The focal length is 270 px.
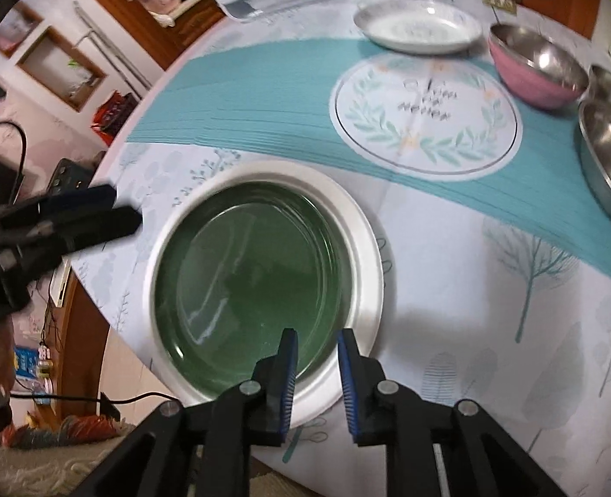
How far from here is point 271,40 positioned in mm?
346

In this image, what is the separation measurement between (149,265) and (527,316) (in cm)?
33.9

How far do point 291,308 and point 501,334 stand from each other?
156 mm

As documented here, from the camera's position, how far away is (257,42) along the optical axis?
0.360m

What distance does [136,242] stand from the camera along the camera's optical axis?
0.287 meters

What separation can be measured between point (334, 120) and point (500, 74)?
22.1cm

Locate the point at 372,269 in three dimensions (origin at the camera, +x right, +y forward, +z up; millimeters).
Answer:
(43, 170, -13)

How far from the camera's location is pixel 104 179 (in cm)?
38.7

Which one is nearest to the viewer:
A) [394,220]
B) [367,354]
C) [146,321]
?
[367,354]

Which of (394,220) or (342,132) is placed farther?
(342,132)

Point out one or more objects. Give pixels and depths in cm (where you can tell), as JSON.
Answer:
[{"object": "patterned plate", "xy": [425, 111], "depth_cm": 21.5}, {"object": "green plate", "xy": [250, 288], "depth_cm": 20.6}, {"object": "bench", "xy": [512, 359], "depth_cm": 13.4}, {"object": "pink bowl", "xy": [537, 76]}, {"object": "white plate", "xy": [368, 280], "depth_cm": 16.8}, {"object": "shallow white dish", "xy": [419, 26]}]

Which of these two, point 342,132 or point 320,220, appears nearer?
point 320,220

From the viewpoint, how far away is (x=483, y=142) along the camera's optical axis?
18.8 centimetres

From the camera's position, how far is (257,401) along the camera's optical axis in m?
0.072

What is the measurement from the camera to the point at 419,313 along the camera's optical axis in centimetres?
16.8

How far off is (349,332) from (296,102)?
255 millimetres

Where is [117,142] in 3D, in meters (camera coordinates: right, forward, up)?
(-0.387, 0.418, 0.224)

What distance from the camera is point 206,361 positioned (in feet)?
0.655
